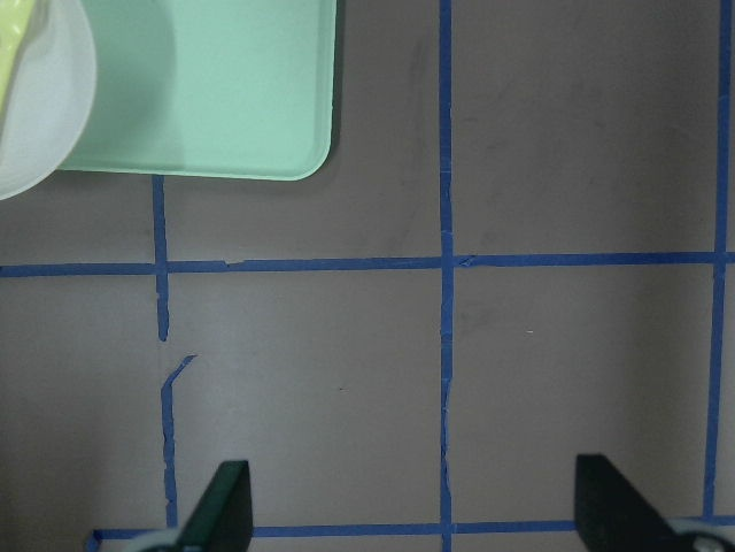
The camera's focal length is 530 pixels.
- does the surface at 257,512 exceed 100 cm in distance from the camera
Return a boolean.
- false
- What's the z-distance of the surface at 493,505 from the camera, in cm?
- The depth is 47.4 cm.
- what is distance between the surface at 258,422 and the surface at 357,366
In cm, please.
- Around 9.9 cm, point to point.
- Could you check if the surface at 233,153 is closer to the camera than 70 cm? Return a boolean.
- true
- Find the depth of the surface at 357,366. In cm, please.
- About 46.2 cm from the camera.
